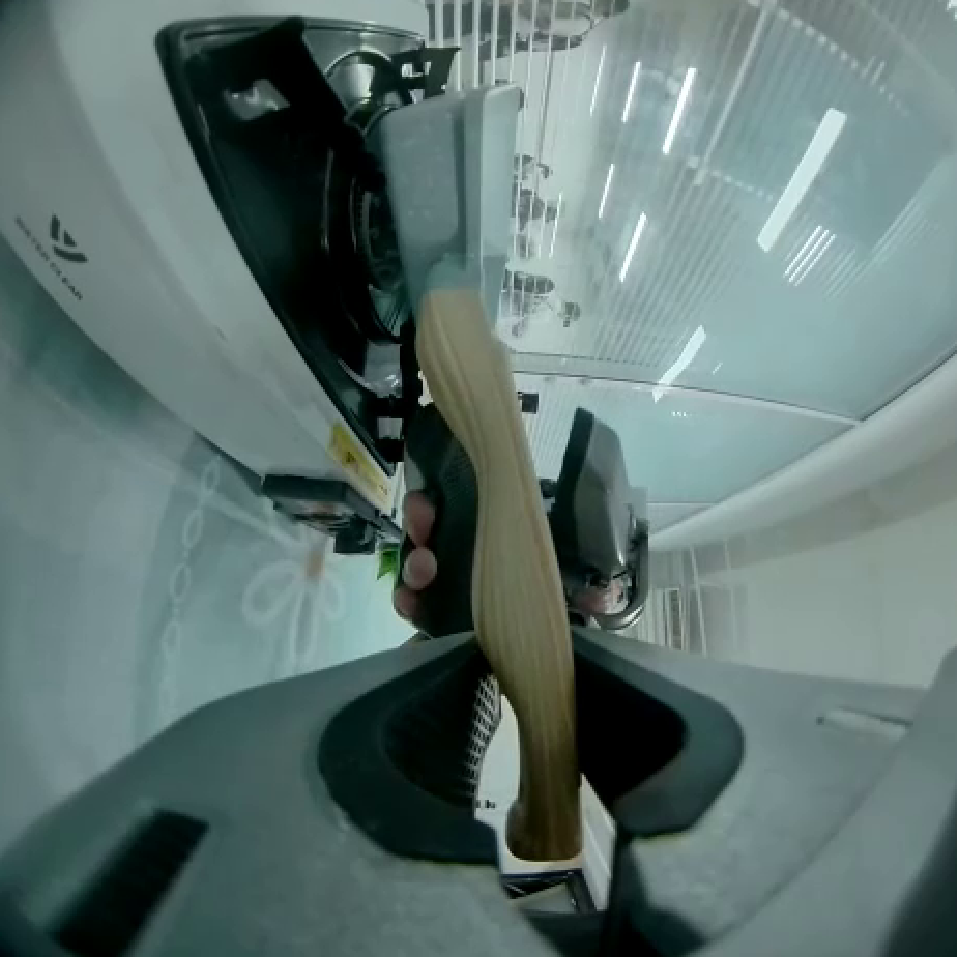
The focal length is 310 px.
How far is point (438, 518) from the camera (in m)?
0.130
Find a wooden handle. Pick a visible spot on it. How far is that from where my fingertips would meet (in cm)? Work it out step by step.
Where the fingertips would meet: pixel (547, 624), depth ≈ 11.0 cm
Wooden handle: pixel (520, 626), depth ≈ 8.3 cm
Forward = object depth − fingertip depth = 8.3 − 11.0 = -2.7 cm
Right of the fingertips ≈ -0.9 cm
Down from the fingertips ≈ -1.2 cm
Straight-line distance = √(forward² + right² + down²) = √((-2.7)² + (-0.9)² + (-1.2)²) = 3.1 cm
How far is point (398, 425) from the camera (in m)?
0.174
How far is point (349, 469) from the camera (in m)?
0.130
